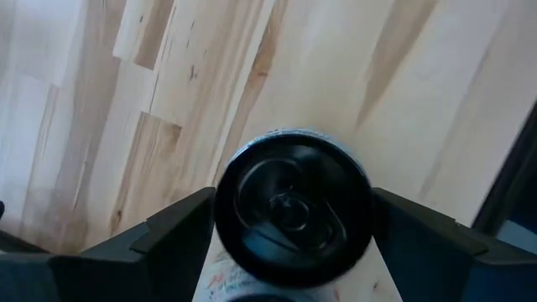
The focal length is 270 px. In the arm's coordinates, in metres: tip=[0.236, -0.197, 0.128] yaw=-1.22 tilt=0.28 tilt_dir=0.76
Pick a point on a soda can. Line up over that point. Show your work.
Soda can: at (292, 205)
Spot straight below the gripper: (295, 200)
Gap right in the picture: about -0.001 m
Gap up in the picture: about 0.000 m
Picture right, in the arm's axes = (cos(yaw), sin(yaw)) = (cos(-1.22), sin(-1.22)) = (0.344, -0.939)
Picture up, in the arm's axes = (-sin(yaw), cos(yaw)) = (0.939, 0.344)
Move = gap right * picture right + gap up * picture up = -0.001 * (0.344, -0.939) + 0.000 * (0.939, 0.344) = (0.000, 0.001) m
Goal = tip + move = (0.236, -0.197) + (0.000, 0.001) = (0.236, -0.196) m
Distance to move = sqrt(0.000^2 + 0.001^2) = 0.001 m
Lined up before the move (within 0.02 m)? 0.001 < 0.02, so yes
